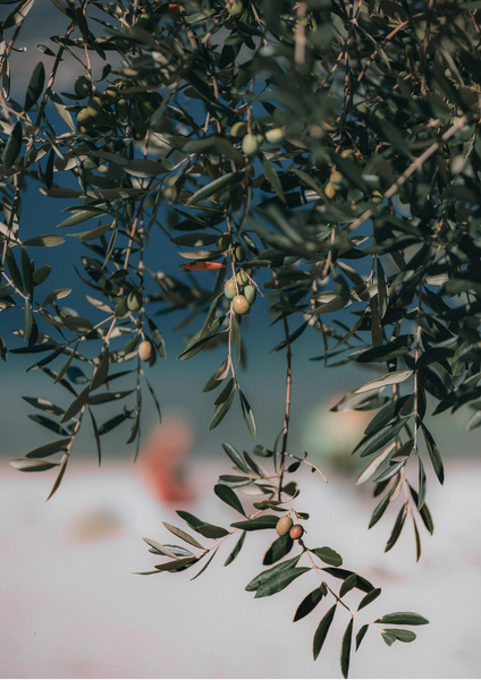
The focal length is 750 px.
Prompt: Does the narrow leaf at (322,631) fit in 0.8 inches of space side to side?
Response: Yep.

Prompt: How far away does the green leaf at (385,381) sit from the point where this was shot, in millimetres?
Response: It's 676 millimetres away.

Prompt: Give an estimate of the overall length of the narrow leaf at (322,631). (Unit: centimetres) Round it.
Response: Approximately 5 centimetres.

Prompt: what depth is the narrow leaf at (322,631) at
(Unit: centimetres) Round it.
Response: Close to 67 centimetres.

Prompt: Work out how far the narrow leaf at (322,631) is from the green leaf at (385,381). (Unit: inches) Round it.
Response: They're about 9 inches apart.

